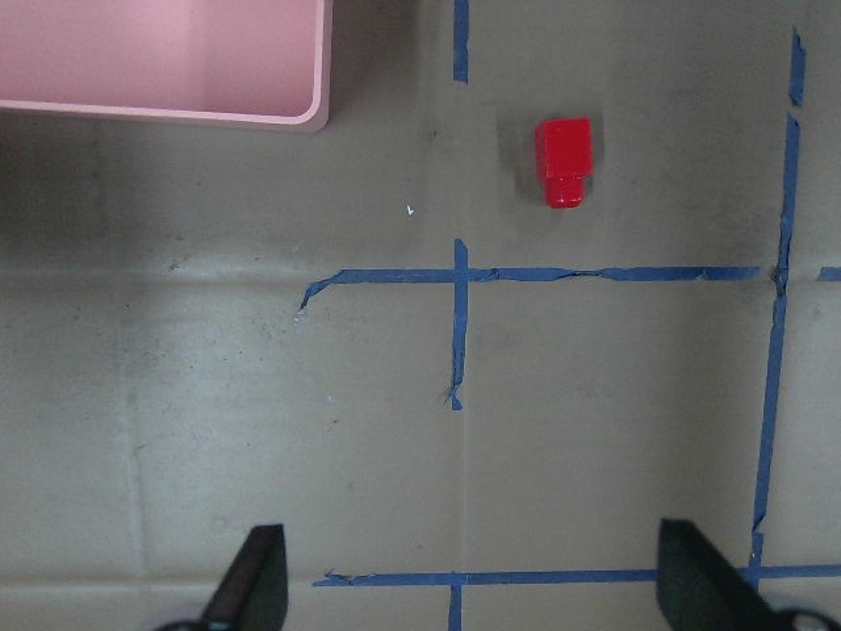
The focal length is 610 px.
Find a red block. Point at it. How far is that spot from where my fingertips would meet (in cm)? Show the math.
Where the fingertips would meet: at (469, 539), depth: about 16.0 cm
Red block: at (565, 141), depth: about 40.4 cm
Forward = object depth - fingertip depth = 40.4 - 16.0 = 24.4 cm
Right of the fingertips: about 8.1 cm
Down from the fingertips: about -17.3 cm
Total distance = sqrt(forward^2 + right^2 + down^2) = sqrt(24.4^2 + 8.1^2 + (-17.3)^2) = 31.0 cm
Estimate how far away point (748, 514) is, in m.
0.48
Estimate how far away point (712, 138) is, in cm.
43.8
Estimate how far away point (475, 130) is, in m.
0.43
